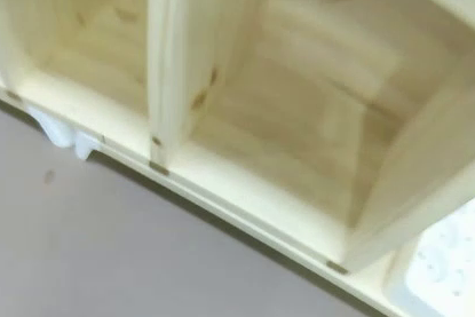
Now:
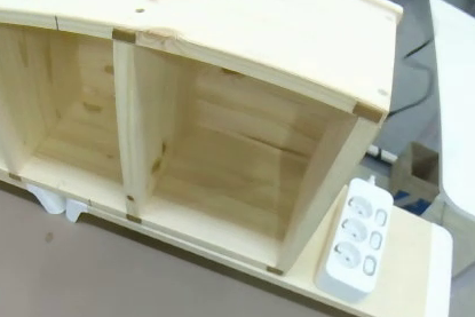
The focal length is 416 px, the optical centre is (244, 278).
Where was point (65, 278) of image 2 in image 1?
[61, 233]
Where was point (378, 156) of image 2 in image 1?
hidden
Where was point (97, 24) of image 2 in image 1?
out of view
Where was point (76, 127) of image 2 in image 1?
[100, 38]
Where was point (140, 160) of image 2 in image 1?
[176, 91]
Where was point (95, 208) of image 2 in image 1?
[110, 148]
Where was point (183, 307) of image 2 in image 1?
[209, 292]
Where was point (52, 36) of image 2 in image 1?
out of view
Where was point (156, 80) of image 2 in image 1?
out of view
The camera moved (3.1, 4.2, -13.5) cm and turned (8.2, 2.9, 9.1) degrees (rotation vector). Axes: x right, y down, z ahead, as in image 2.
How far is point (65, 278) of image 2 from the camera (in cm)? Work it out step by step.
Same point in image 1: (61, 233)
Lens distortion: too large to triangulate
Depth ~ 52.1 cm
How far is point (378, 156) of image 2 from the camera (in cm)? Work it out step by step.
Same point in image 1: hidden, so can't triangulate
Depth ~ 198.4 cm
